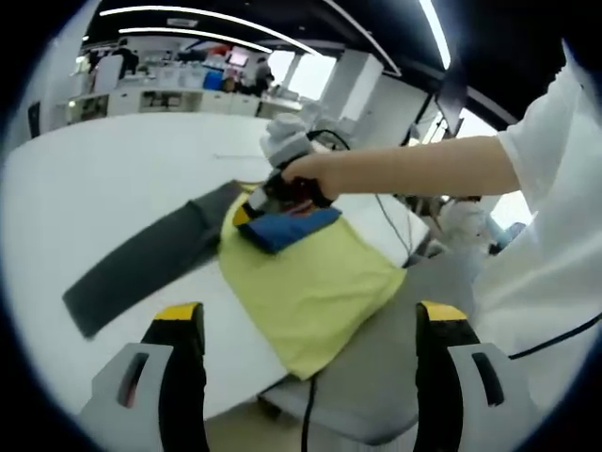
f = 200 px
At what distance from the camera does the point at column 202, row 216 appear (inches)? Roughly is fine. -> Depth: 13 in.
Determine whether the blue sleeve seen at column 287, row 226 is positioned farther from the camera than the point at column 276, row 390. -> Yes
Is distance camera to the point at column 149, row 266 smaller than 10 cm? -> No
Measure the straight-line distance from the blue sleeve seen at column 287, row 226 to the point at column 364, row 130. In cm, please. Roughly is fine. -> It's about 531 cm.
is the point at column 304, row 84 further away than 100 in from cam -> Yes
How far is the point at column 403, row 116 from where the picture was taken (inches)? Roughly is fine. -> 163 in.
